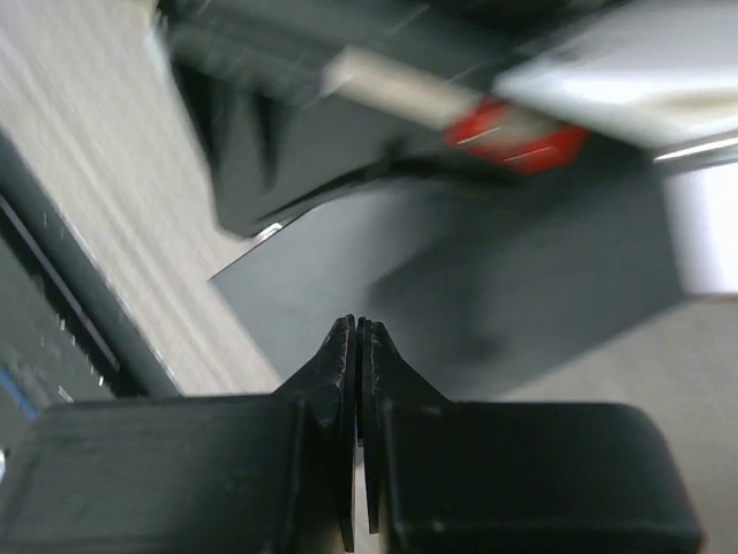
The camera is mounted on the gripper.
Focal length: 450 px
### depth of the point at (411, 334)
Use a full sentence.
The estimated depth of the point at (411, 334) from the camera is 0.181 m.

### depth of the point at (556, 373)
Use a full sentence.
The estimated depth of the point at (556, 373) from the camera is 0.199 m.

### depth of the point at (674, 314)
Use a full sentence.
The estimated depth of the point at (674, 314) from the camera is 0.182 m.

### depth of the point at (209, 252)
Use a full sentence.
The estimated depth of the point at (209, 252) from the camera is 0.218 m.

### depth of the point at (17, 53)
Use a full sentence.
The estimated depth of the point at (17, 53) from the camera is 0.209 m.

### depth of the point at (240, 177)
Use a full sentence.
The estimated depth of the point at (240, 177) from the camera is 0.155 m.

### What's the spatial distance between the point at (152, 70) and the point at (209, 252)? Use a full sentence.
Measured in 3D, the distance from the point at (152, 70) to the point at (209, 252) is 0.084 m.

